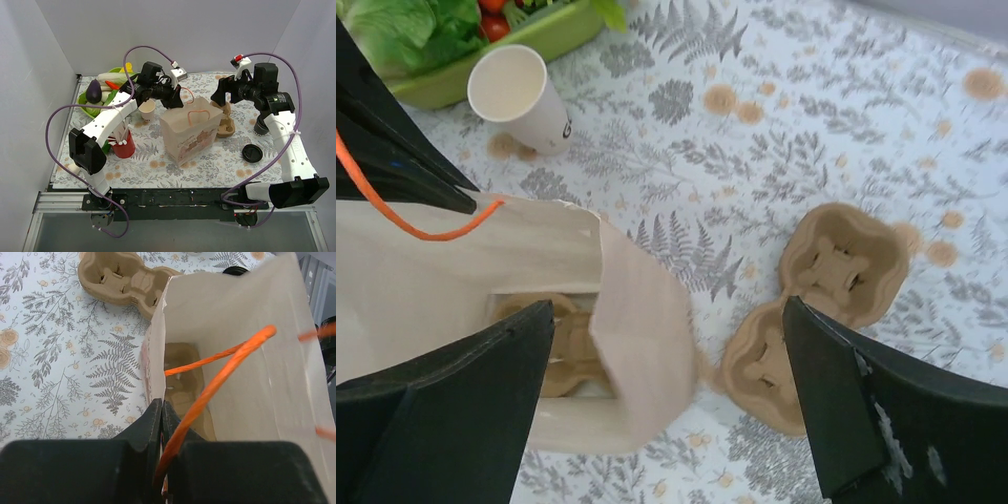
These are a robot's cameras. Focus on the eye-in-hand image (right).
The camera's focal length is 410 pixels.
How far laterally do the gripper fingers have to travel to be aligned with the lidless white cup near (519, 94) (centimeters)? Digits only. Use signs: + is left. 17.6
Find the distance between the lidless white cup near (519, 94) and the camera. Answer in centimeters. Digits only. 47.4
